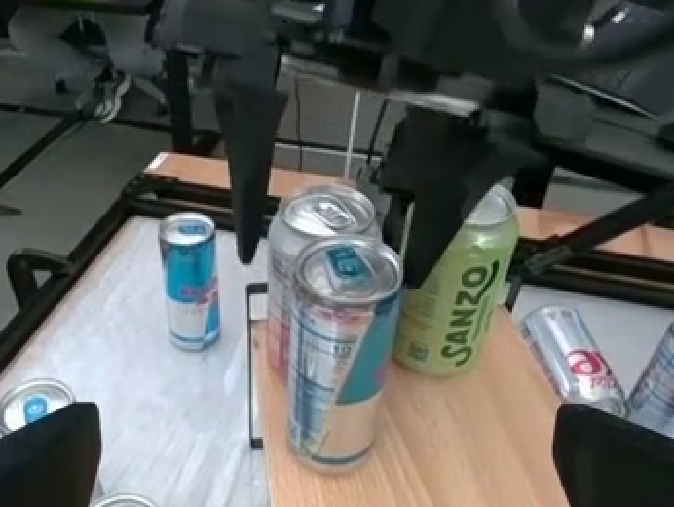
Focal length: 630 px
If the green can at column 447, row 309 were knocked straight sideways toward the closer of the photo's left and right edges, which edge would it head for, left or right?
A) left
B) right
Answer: B) right
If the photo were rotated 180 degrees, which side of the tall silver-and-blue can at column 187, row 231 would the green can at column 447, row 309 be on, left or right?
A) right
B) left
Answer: B) left
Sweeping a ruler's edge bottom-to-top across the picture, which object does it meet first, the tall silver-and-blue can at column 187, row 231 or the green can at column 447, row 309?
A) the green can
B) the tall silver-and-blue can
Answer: A) the green can
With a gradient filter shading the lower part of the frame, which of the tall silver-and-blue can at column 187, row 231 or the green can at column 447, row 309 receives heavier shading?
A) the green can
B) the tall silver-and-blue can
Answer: A) the green can
